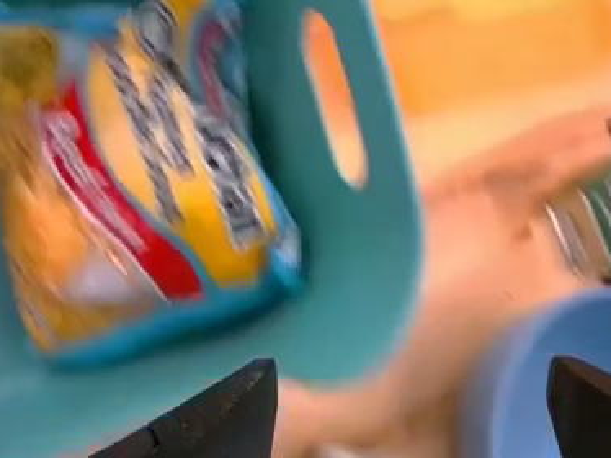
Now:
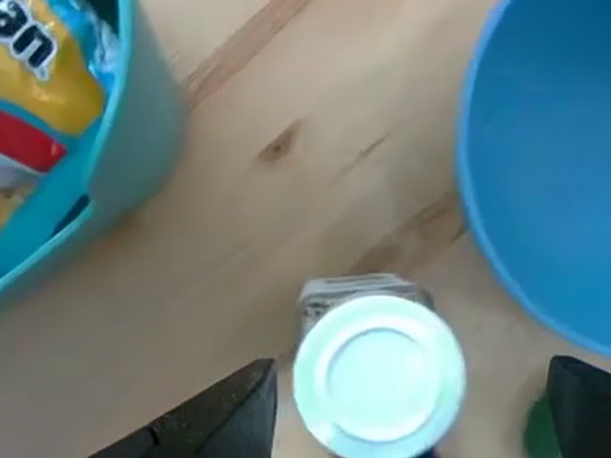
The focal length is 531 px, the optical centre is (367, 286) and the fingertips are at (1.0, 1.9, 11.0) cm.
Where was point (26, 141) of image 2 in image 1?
[181, 280]
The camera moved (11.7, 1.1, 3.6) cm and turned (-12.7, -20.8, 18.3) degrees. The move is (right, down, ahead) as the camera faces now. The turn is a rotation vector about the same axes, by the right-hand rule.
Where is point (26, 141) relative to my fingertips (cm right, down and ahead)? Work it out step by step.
Same point in image 1: (181, 280)
Lens distortion: small
Corrected for the turn = (181, 280) rotated by (12.7, 20.8, -18.3) degrees = (366, 192)
Disparity in x = 366 - 26 = 340 px
Pixels from centre = 366 - 367 = -1 px
Depth = (focal length * move right - pixels from centre * move ahead) / disparity = (531 * 11.7 - (-1) * 3.6) / 340 = (6212.7 - (-3.6)) / 340 = 6216.3 / 340 = 18.3 cm
Right of the camera: about -11.9 cm
Down from the camera: about -5.1 cm
Offset = (right, down, depth) - fingertips = (-11.9, -5.1, 18.3) - (1.0, 1.9, 11.0) = (-12.9, -7.0, 7.3) cm
Between the fingers? no
